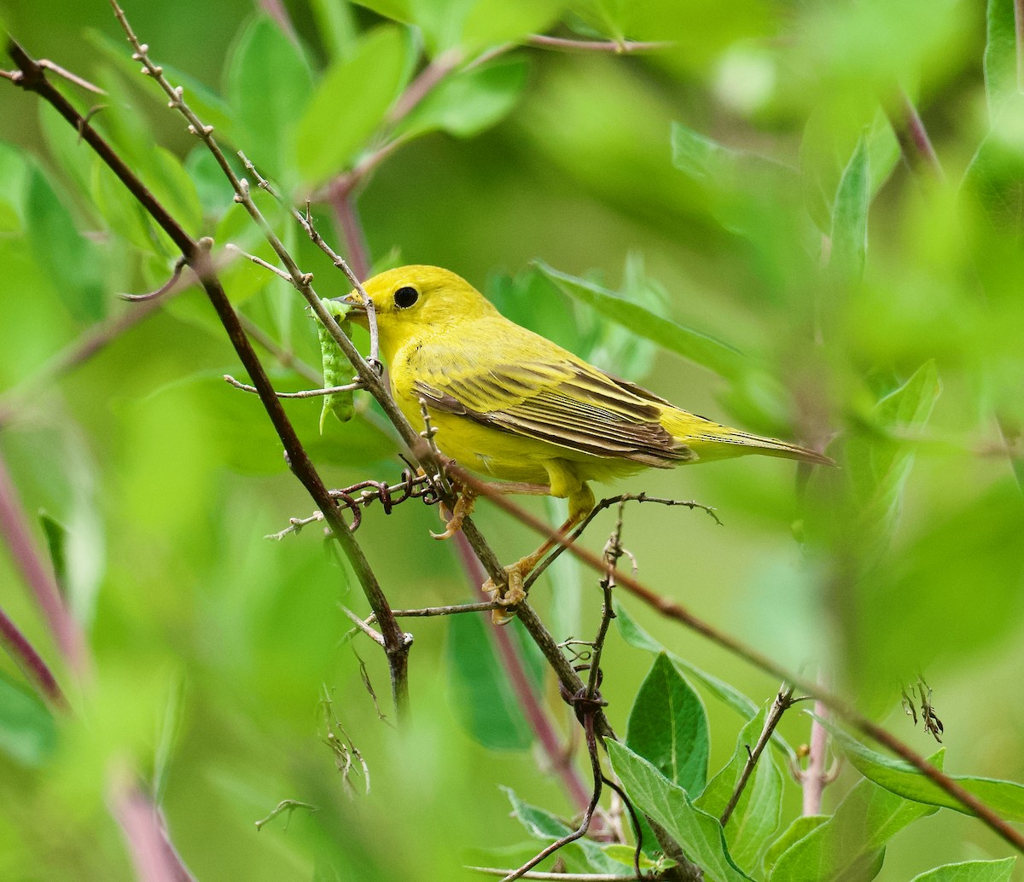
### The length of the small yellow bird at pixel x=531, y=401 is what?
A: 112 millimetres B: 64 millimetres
A

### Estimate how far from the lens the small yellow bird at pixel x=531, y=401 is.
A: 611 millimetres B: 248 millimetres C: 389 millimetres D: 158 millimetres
C

